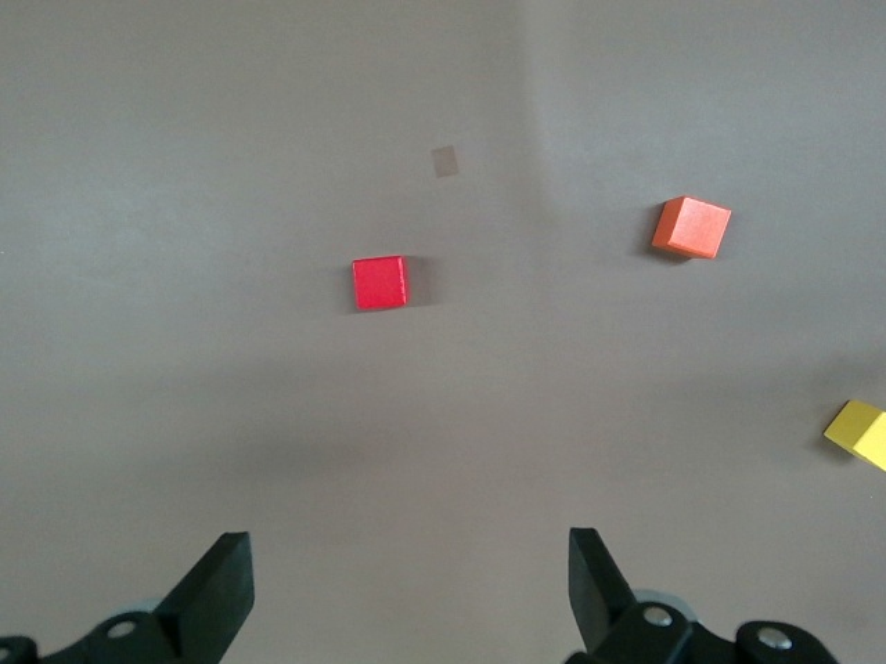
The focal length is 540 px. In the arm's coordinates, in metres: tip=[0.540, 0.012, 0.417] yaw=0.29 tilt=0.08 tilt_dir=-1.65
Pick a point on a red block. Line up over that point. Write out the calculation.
Red block: pixel (380, 277)
Spot straight below the gripper: (450, 330)
Offset right in the picture ≈ -0.066 m
Offset up in the picture ≈ 0.061 m
Picture right, in the arm's axes = (cos(yaw), sin(yaw)) = (cos(0.29), sin(0.29)) = (0.958, 0.286)
Picture up, in the arm's axes = (-sin(yaw), cos(yaw)) = (-0.286, 0.958)
Move = offset right × picture right + offset up × picture up = -0.066 × (0.958, 0.286) + 0.061 × (-0.286, 0.958) = (-0.081, 0.040) m
Target = tip + move = (0.540, 0.012) + (-0.081, 0.040) = (0.459, 0.052) m
Length of the move = √((-0.081)² + 0.040²) = 0.090 m
Lined up before moving (within 0.02 m)? 0.090 ≥ 0.02, so no
